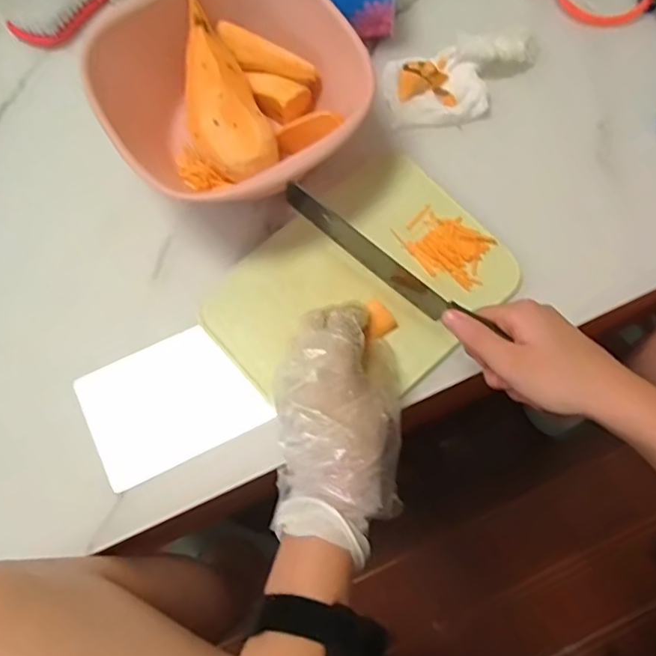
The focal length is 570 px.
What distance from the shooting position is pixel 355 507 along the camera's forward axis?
0.35 meters

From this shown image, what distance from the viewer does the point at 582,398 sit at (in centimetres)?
35.7

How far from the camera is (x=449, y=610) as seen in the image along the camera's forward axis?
74.7 cm

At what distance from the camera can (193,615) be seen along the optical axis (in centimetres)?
46.4

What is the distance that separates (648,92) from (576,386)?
0.38 m

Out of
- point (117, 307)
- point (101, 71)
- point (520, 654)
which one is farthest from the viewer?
point (520, 654)

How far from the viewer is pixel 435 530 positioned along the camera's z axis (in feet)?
2.56

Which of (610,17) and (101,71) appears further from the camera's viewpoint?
(610,17)

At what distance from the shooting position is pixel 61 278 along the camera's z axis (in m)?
0.54

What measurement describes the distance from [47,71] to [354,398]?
0.48 m

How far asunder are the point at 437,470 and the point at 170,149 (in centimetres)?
54.5

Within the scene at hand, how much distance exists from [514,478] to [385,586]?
0.23 meters

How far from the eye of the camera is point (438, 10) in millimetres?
592

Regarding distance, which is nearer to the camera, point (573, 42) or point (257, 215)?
point (257, 215)

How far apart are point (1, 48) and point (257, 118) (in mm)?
299

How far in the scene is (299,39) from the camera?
1.730 feet

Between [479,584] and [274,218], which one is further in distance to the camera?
[479,584]

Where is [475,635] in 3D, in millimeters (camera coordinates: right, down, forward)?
(196, 408, 737)

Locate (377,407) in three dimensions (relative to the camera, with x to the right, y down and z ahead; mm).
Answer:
(35, 57, 399)

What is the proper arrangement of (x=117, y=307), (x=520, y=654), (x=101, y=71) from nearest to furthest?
(x=101, y=71), (x=117, y=307), (x=520, y=654)

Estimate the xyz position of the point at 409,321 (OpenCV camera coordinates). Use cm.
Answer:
(7.2, -0.5, 49.4)

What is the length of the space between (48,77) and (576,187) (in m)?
0.54

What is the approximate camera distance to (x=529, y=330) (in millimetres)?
378
